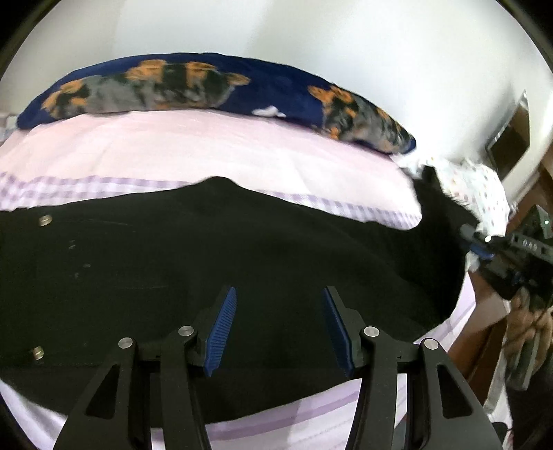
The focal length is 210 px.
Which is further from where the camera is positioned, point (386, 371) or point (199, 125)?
point (199, 125)

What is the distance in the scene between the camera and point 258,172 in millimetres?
297

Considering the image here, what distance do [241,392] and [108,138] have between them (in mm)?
370

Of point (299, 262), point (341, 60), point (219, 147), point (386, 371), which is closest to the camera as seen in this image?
point (386, 371)

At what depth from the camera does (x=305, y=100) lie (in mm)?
381

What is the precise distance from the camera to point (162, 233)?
179 millimetres

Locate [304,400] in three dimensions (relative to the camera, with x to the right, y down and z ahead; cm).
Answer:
(2.2, 14.3, 14.3)

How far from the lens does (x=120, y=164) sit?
21.2 centimetres

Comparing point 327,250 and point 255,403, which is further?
point 327,250

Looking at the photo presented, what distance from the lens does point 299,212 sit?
0.265 meters

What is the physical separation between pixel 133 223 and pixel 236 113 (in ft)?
1.056

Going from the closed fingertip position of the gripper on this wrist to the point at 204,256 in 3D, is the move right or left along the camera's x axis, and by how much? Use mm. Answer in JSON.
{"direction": "left", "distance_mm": 67}

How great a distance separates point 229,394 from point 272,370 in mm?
43

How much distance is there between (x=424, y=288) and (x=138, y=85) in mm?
578

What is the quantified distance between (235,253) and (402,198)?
444mm

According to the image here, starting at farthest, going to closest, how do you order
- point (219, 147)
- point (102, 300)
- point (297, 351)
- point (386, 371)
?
point (219, 147) → point (297, 351) → point (102, 300) → point (386, 371)

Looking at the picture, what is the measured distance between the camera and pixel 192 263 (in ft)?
0.588

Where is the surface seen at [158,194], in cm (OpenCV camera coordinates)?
(-12.6, -4.3, 19.7)

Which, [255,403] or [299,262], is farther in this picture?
[299,262]

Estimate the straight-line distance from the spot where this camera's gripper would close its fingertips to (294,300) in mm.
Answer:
74

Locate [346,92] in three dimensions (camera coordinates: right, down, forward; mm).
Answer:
(163, -337, 408)

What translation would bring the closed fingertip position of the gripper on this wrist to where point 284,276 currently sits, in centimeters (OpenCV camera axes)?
(0.6, 0.6, 7.7)

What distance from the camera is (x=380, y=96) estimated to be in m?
0.520

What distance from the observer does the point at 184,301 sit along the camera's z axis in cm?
15.7

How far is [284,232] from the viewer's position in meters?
0.235

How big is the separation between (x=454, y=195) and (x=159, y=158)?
1.088 meters

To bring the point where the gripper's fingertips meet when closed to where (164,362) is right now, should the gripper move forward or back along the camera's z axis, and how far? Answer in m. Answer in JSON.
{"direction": "back", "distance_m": 0.075}
